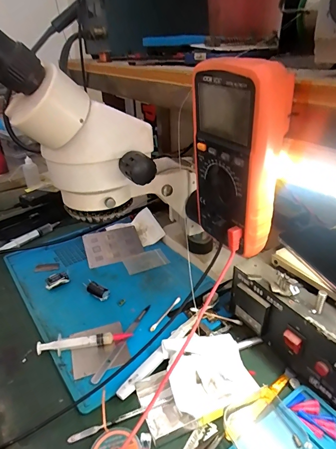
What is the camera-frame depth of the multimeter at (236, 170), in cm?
30.0
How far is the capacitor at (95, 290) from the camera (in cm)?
47.0
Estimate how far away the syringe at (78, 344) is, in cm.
38.8
